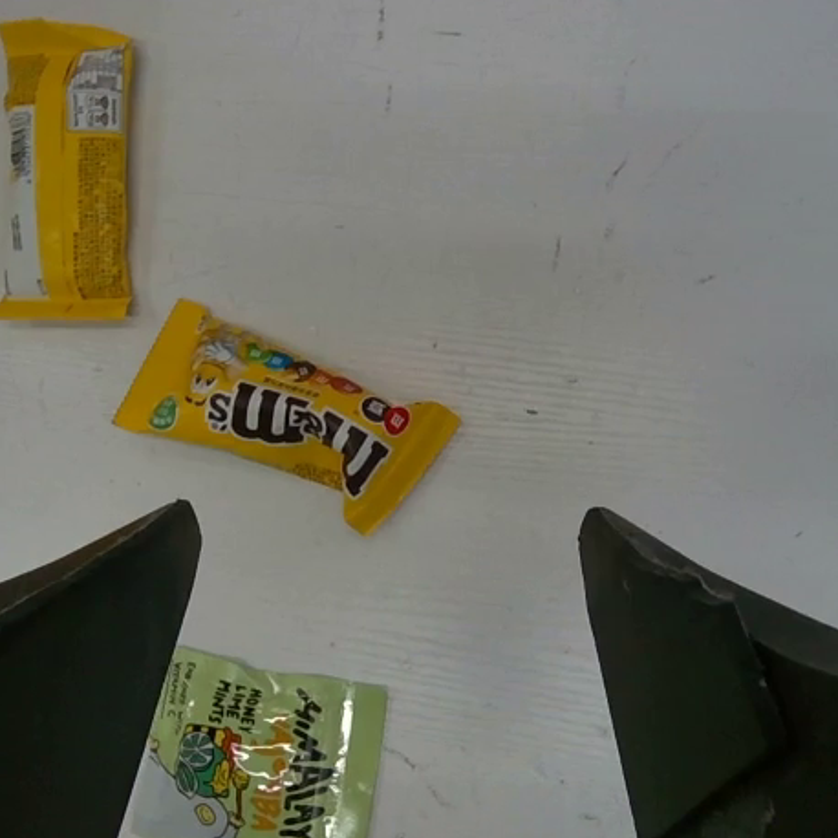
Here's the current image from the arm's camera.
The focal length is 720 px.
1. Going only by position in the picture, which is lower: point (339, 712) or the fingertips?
point (339, 712)
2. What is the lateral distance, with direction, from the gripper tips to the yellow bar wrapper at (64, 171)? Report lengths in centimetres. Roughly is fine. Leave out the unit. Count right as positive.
-15
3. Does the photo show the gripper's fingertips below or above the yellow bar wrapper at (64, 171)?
below
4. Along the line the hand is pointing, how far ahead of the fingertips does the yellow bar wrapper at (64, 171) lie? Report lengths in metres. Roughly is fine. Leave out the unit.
0.21
